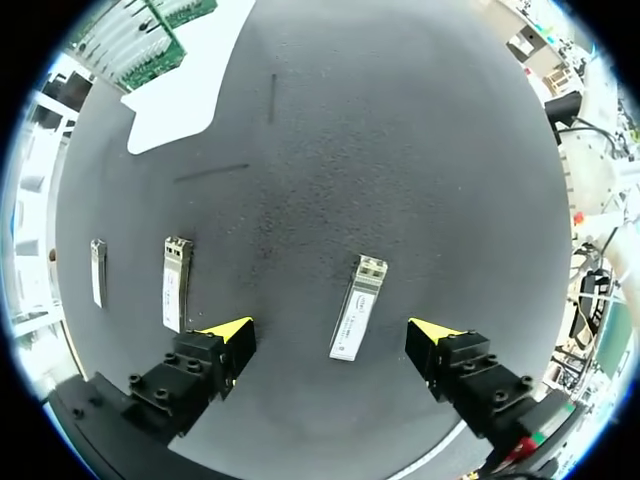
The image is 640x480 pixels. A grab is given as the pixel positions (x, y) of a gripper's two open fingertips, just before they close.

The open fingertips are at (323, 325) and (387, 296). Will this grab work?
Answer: No

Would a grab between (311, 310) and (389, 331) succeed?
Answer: Yes

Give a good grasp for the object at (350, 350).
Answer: [[321, 303], [387, 317]]

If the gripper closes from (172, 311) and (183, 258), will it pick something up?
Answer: No

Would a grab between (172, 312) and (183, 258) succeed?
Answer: No

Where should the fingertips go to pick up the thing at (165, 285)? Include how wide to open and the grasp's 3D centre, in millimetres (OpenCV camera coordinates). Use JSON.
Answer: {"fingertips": [[156, 277], [200, 295]], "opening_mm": 37, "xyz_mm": [-91, 25, 99]}

